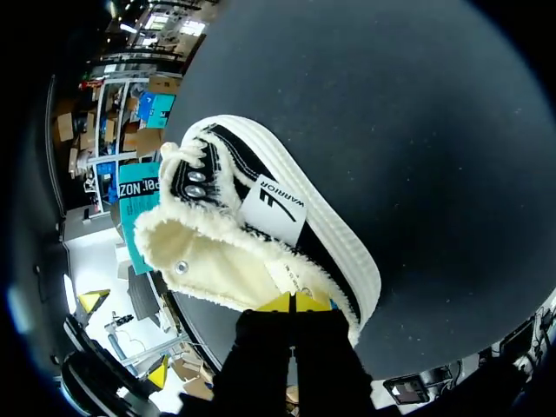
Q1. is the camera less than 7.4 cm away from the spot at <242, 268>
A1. No.

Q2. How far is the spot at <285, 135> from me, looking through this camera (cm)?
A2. 14.7 cm.

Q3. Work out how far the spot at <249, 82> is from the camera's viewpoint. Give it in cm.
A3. 16.0 cm.

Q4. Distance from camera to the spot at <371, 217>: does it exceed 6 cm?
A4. Yes.

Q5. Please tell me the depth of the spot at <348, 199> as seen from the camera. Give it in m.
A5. 0.123 m.

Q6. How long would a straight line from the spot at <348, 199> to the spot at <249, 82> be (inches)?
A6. 6.7 in.

